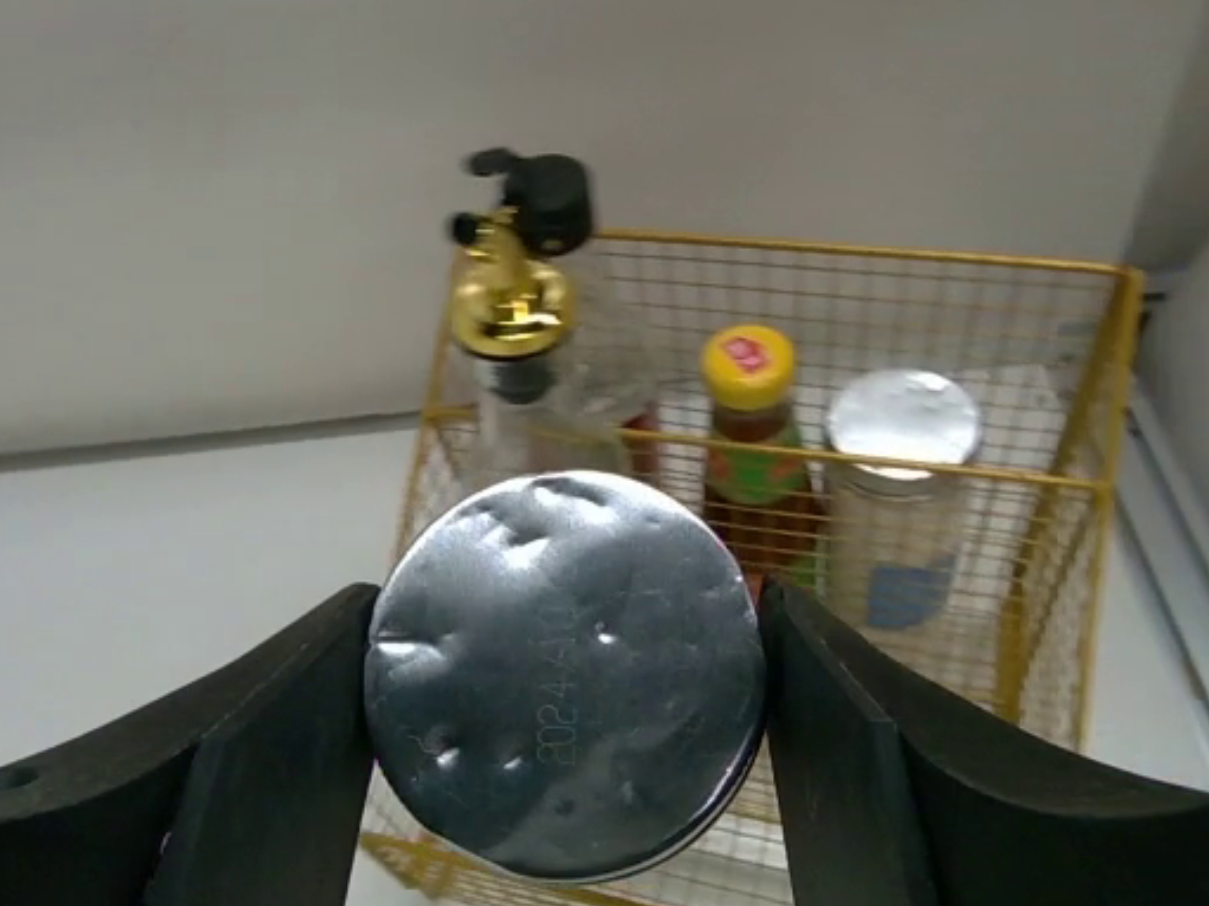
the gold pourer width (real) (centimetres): 3.0
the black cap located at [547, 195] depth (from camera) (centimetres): 30.3
